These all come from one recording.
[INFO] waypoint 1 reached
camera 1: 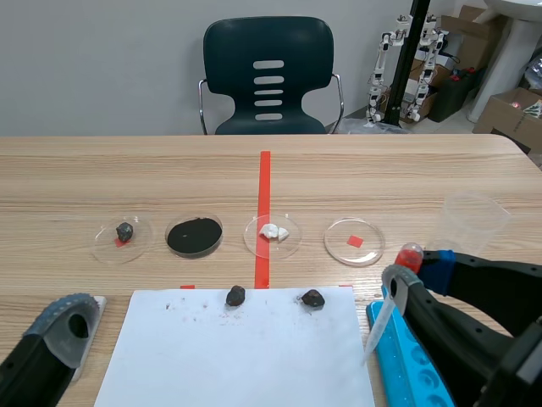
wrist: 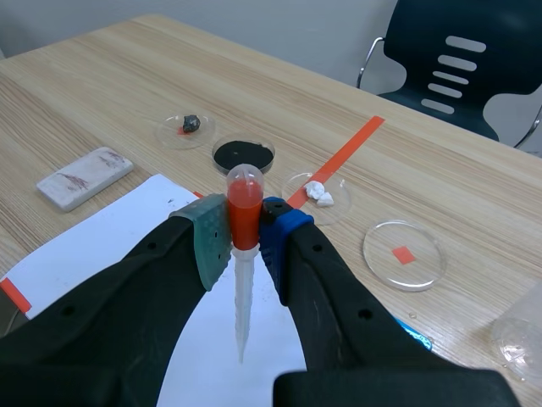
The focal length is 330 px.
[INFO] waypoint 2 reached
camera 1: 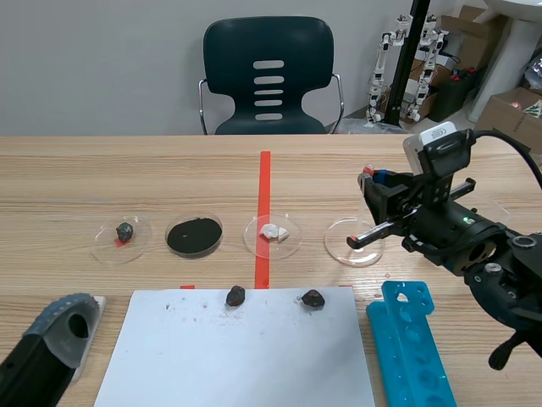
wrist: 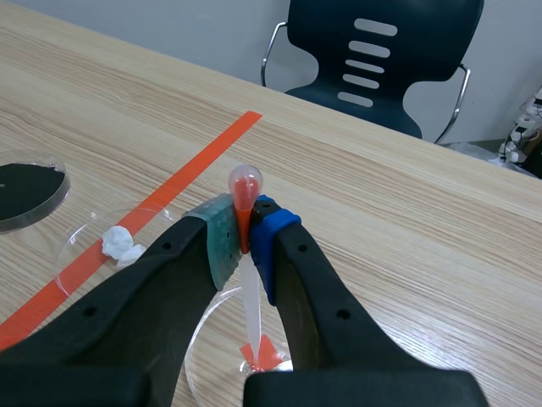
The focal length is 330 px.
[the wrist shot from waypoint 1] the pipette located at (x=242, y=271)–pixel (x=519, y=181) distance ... 49.9 centimetres
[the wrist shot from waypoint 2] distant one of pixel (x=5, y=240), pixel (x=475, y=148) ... pixel (x=475, y=148)
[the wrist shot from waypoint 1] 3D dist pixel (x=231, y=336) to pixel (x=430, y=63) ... 104.5 centimetres
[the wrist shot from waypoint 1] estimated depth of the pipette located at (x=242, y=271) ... 12.8 centimetres
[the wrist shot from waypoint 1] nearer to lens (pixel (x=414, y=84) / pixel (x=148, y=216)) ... pixel (x=148, y=216)
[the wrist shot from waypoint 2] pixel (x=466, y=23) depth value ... 73.1 centimetres
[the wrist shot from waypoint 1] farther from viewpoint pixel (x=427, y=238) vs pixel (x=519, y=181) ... pixel (x=519, y=181)
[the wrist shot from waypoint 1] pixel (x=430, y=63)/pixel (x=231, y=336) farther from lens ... pixel (x=430, y=63)
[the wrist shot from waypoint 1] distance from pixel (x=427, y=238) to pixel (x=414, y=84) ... 89.3 centimetres
